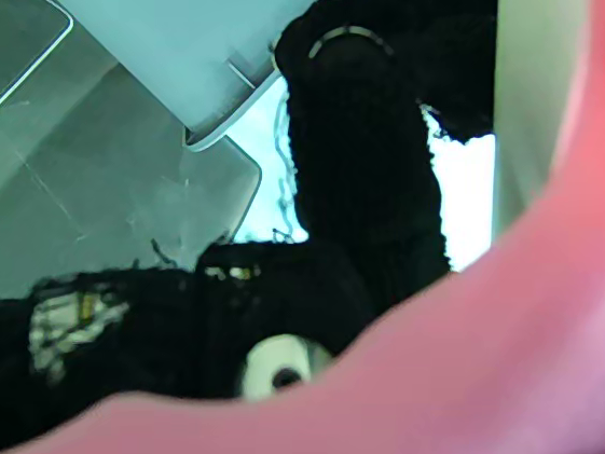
Taking depth into account, the point at (93, 152) and the point at (63, 44) are 10 centimeters apart.
The point at (154, 32) and the point at (102, 23) are 3 centimeters apart.
From the lens, the point at (102, 23) is about 29 centimeters away.
The estimated depth of the point at (443, 73) from the camera is 10 centimeters.
For the point at (154, 32) versus the point at (93, 152), the deeper object is the point at (93, 152).
The point at (63, 44) lies at roughly 48 centimeters from the camera.
Looking through the camera, the point at (258, 178) is about 55 centimeters away.
The Euclidean distance from the point at (258, 178) to the point at (443, 73) measures 45 centimeters.
